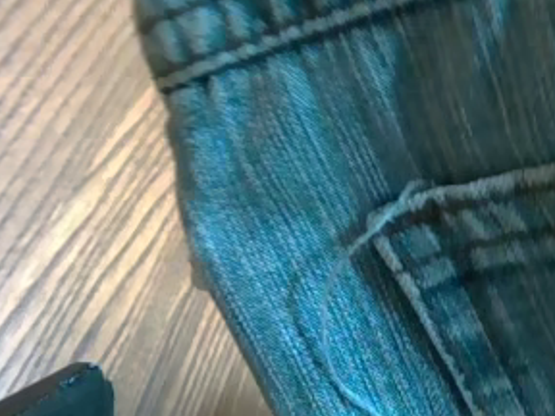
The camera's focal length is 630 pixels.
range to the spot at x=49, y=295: 30.5 cm
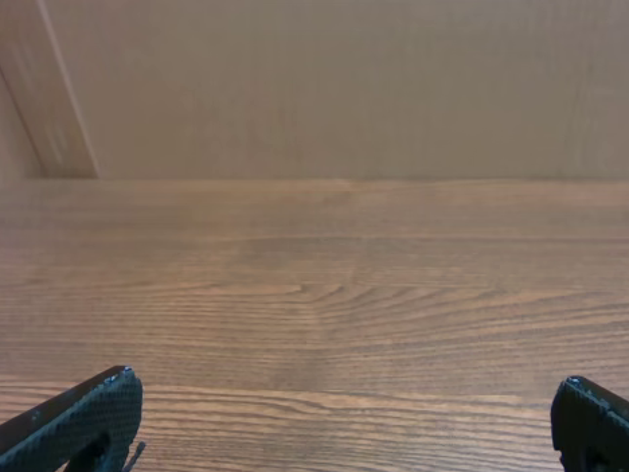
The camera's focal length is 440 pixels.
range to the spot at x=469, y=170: 59.4 cm
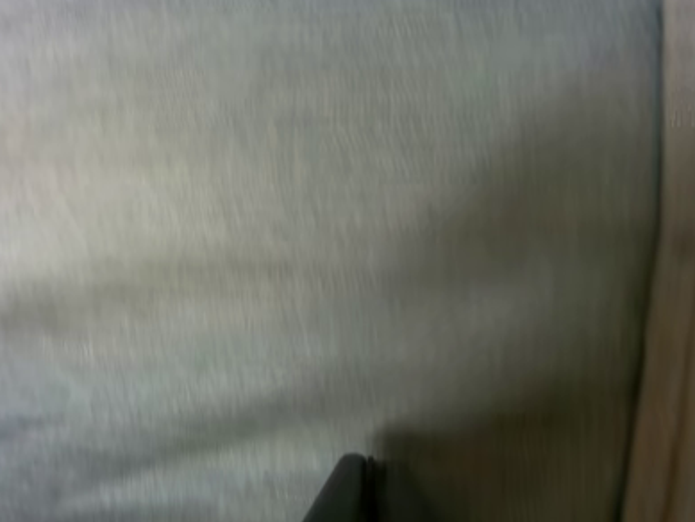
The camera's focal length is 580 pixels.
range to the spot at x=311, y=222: 10.7 cm
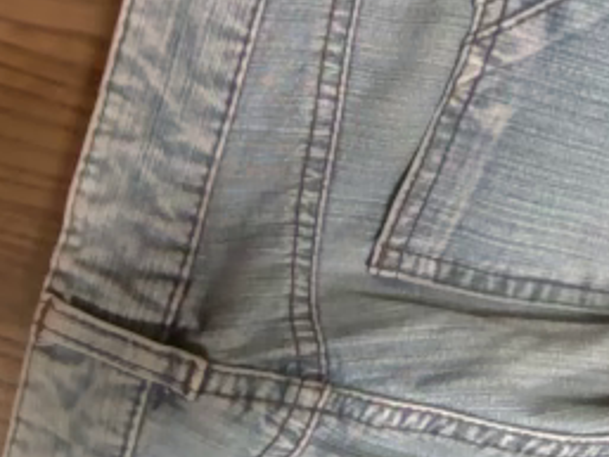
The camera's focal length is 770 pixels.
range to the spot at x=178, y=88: 24.4 cm
